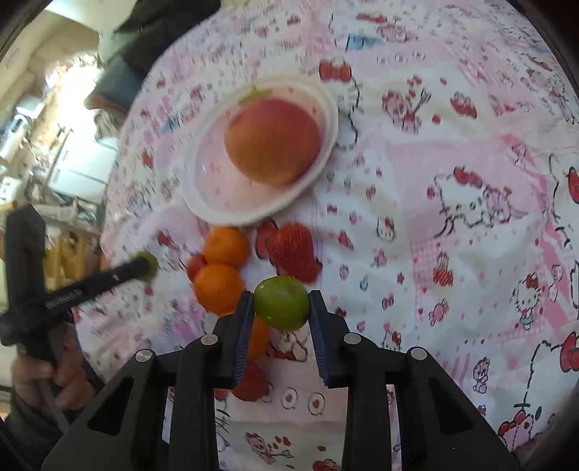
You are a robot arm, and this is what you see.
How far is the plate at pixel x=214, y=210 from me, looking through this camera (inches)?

It's 8.9 inches away.

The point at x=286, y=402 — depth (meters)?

About 0.142 meters.

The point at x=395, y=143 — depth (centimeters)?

Roughly 15.7 centimeters from the viewpoint.

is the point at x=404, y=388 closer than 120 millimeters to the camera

yes

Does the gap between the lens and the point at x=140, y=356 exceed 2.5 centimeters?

yes

